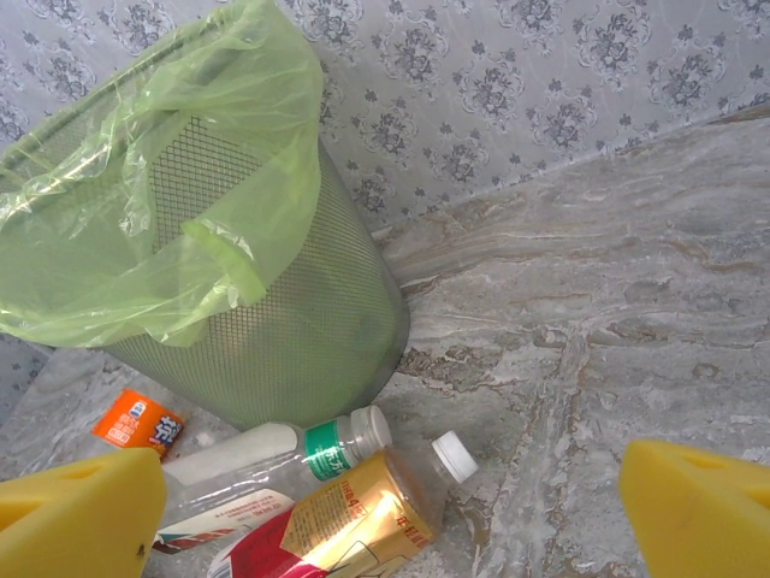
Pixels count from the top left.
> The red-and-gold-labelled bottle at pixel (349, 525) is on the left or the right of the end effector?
left
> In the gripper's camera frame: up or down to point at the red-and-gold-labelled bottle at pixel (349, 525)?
down
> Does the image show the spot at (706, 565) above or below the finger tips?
below
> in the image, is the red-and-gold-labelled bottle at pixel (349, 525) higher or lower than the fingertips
lower
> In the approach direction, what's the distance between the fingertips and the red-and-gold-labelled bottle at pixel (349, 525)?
11.9 centimetres
